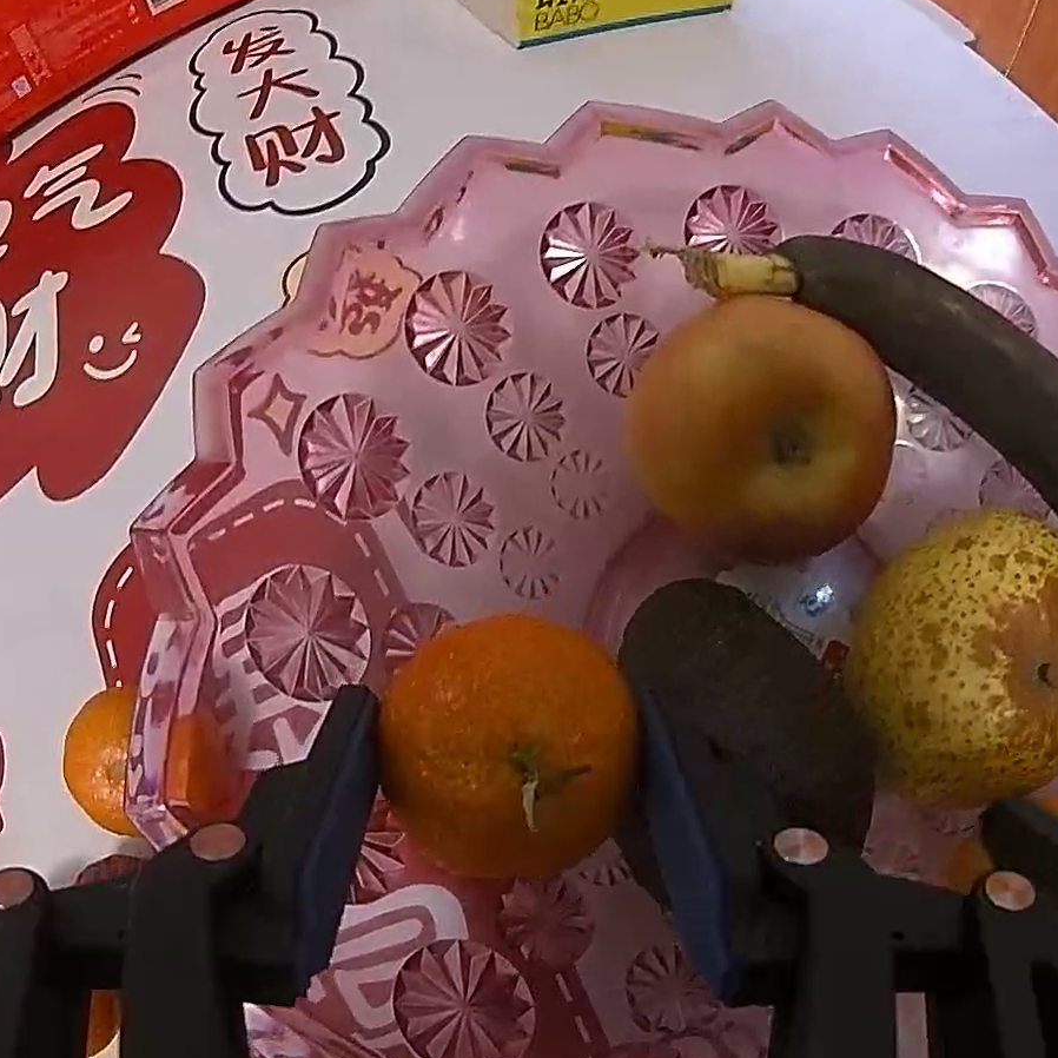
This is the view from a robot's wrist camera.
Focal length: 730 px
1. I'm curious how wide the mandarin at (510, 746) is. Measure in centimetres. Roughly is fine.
4 centimeters
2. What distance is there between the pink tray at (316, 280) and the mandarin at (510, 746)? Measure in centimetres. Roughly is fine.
11 centimeters
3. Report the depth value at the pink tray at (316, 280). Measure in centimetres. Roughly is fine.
15 centimeters
